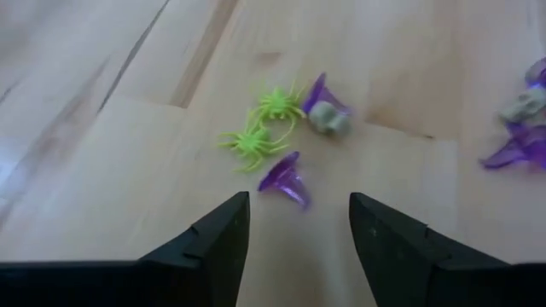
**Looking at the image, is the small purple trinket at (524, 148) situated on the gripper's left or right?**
right

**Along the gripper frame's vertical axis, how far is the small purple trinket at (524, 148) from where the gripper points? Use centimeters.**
up: 1.6 cm

